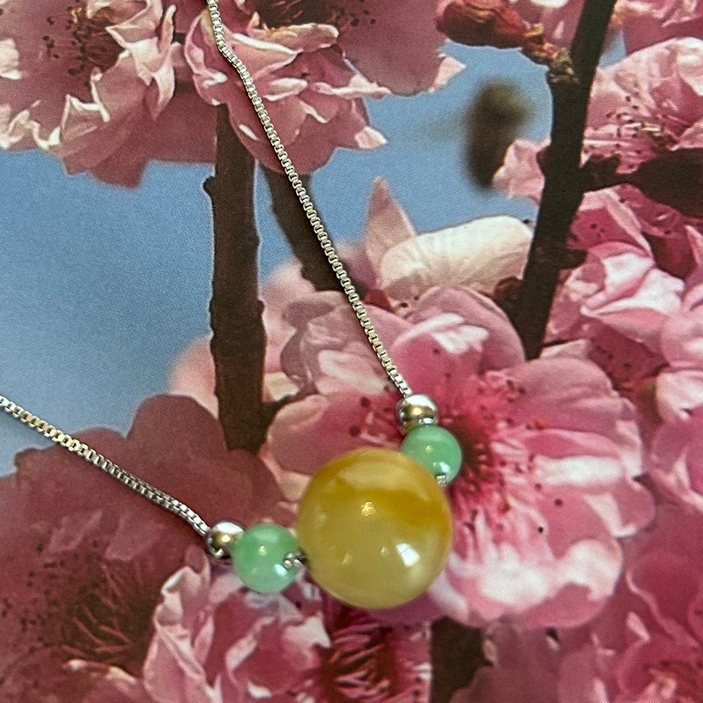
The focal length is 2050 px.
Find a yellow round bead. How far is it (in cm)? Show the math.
Pixel: (374, 529)
Endpoints: (360, 447), (389, 608)
Size in the image = √((389 - 360)² + (608 - 447)²) = 164 px
Physical size ≈ 1.2 cm
Depth = focal length × physical size / size in the image = 2050 × 1.2 / 164 = 15.0 cm
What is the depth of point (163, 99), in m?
0.175
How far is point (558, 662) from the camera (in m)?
0.147
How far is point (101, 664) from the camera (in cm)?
15.3
